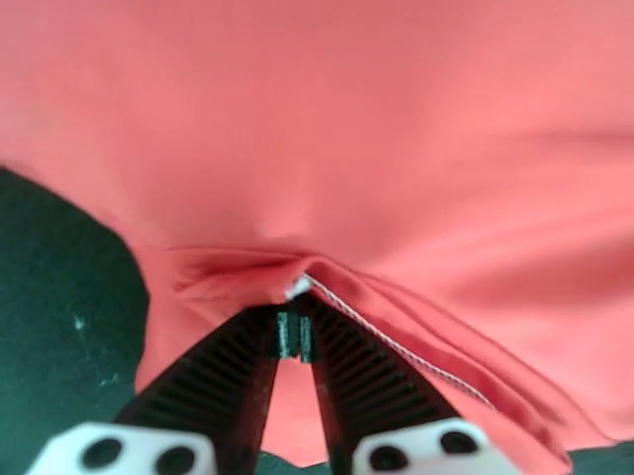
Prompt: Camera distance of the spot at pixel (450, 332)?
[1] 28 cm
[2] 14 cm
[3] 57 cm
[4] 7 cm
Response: 2

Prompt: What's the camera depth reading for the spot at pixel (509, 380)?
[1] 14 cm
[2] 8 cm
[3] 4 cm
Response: 1

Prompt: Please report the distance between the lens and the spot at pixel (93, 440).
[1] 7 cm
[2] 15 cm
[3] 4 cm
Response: 1

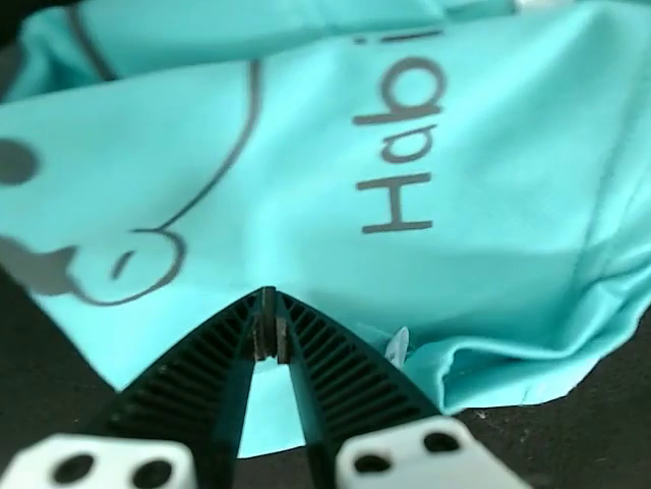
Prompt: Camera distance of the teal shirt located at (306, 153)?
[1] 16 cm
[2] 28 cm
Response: 1

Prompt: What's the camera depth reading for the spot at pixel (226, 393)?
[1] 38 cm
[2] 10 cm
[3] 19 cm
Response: 2

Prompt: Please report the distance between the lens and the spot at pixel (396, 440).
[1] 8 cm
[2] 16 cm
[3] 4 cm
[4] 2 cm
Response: 1

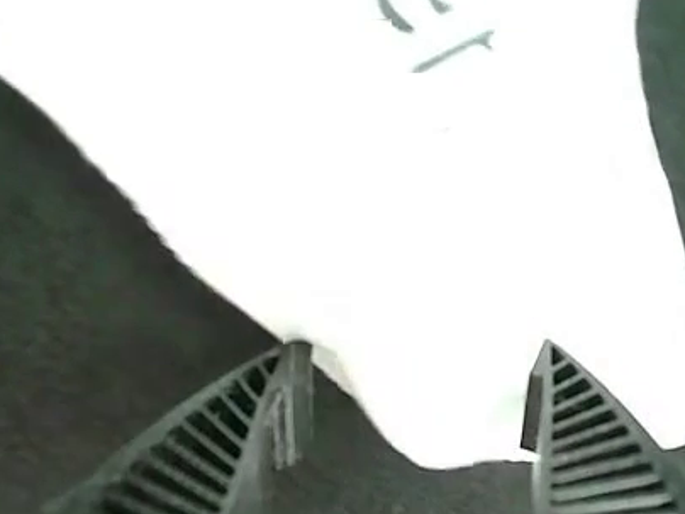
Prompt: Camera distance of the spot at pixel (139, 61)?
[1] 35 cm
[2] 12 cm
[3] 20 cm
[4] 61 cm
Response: 2

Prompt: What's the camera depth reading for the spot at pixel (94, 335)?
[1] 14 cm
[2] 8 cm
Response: 1

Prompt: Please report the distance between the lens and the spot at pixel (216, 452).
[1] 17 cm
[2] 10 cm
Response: 2

